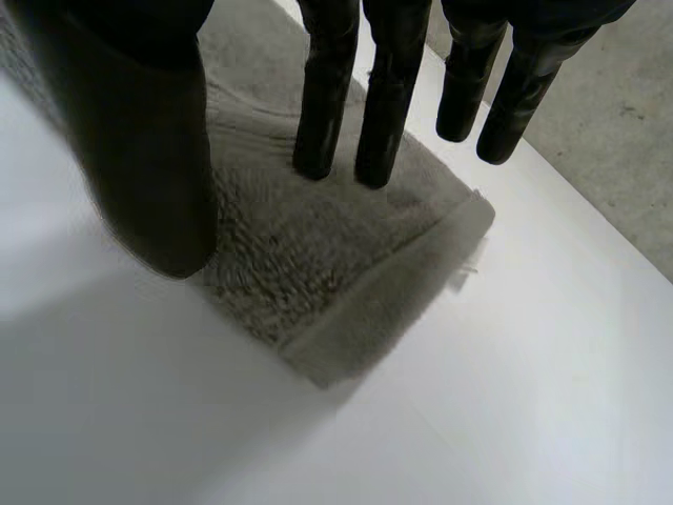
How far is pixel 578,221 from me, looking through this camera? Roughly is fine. Pixel 578,221 sits about 52 cm away.
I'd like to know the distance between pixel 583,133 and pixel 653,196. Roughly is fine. I'd say 12 cm.
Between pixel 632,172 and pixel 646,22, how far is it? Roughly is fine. The distance is about 18 cm.
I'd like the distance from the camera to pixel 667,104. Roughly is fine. Depth: 50 cm.
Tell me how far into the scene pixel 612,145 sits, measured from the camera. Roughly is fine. I'd estimate 54 cm.
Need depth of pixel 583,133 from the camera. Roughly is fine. About 55 cm.
